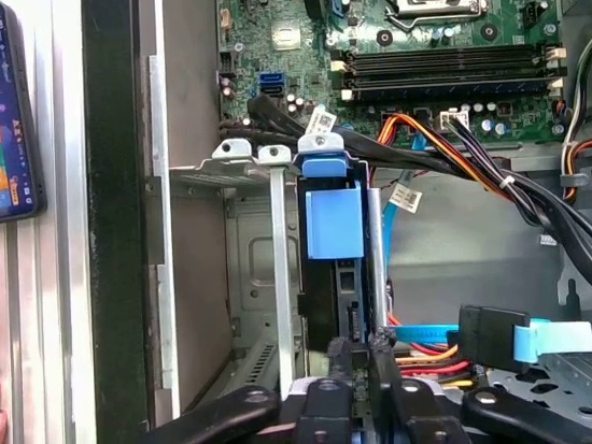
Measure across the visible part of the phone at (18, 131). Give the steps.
Real size ≈ 14.4 cm
Edges: (18, 32), (18, 218)
Size in pixels = 218 - 32 = 186 px
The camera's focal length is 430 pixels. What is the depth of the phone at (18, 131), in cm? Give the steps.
Distance from the camera = focal length · real size / size in pixels = 430 · 14.4 / 186 = 33.3 cm
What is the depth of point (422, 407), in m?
0.098
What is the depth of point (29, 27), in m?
0.328
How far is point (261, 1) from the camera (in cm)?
30.3
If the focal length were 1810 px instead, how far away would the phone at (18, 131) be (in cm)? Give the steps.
Distance from the camera = focal length · real size / size in pixels = 1810 · 14.4 / 186 = 140.1 cm
